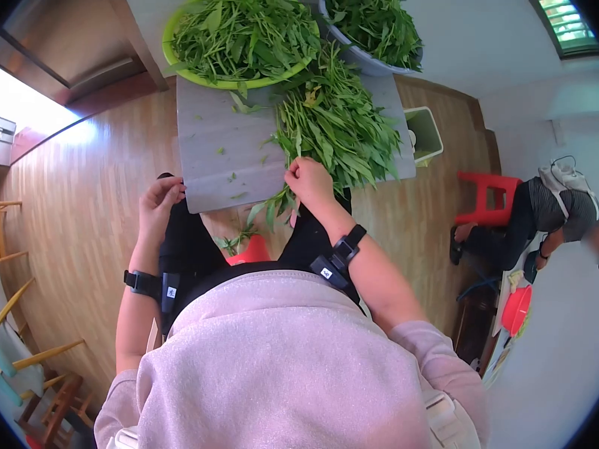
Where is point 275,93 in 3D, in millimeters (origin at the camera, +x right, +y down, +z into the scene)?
(-53, -290, 452)

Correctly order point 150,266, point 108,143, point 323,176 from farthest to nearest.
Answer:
point 108,143 > point 323,176 > point 150,266

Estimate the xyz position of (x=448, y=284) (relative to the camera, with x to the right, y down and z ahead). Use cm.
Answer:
(108.4, 44.4, 137.9)

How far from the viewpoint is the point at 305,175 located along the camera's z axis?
0.39m

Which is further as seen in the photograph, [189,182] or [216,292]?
[189,182]

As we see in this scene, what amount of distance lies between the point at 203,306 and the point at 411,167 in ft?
1.88

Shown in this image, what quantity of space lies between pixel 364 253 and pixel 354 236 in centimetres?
3.2

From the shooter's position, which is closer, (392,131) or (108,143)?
(392,131)

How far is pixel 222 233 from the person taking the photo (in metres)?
0.88

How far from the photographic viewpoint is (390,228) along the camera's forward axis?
1.16 metres

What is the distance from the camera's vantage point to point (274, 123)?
451 mm

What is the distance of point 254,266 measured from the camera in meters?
0.47

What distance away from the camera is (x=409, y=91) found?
1.11m

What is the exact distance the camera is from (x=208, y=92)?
40.4 cm

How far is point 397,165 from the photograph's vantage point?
21.24 inches

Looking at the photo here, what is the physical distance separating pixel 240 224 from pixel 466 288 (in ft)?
5.79

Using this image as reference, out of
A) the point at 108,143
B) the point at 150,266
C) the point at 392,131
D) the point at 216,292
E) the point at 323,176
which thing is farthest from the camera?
the point at 108,143

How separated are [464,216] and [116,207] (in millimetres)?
1948

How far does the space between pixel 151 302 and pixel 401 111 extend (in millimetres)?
712

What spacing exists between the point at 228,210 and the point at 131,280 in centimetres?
60.6

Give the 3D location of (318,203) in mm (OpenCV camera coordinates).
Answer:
(32, -34, 380)

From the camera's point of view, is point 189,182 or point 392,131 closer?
point 189,182

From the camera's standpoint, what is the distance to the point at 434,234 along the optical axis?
4.180 ft
